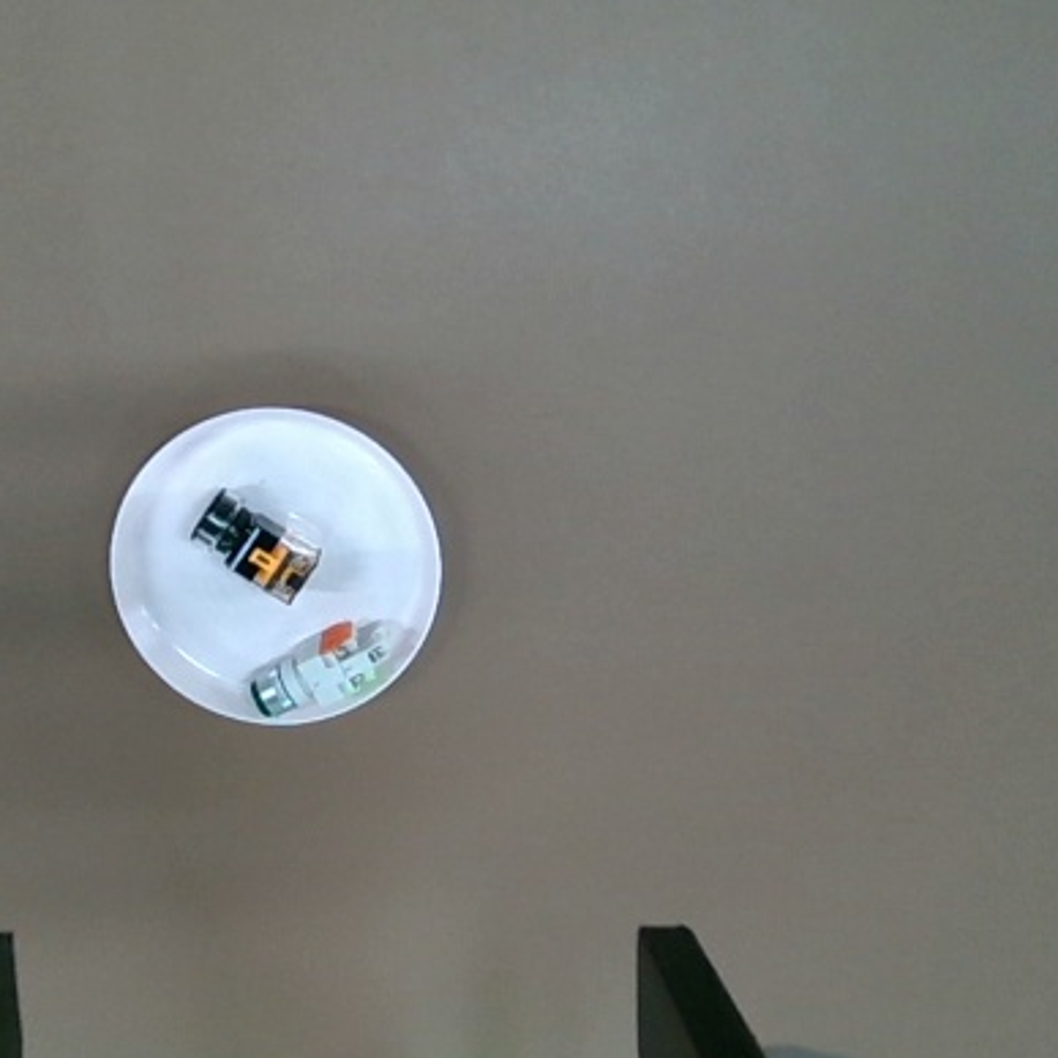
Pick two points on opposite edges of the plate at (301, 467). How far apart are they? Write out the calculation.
Actual size ~ 18.4 cm
Edge pixels: (113, 567), (440, 567)
Size in the image = 440 - 113 = 327 px
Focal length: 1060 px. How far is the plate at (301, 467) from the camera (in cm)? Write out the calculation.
Depth = focal length * actual size / size in the image = 1060 * 18.4 / 327 = 59.6 cm
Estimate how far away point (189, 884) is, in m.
0.665
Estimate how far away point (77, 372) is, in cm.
57.6
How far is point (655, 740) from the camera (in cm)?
64.0
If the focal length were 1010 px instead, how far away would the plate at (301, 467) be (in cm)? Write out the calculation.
Depth = focal length * actual size / size in the image = 1010 * 18.4 / 327 = 56.8 cm
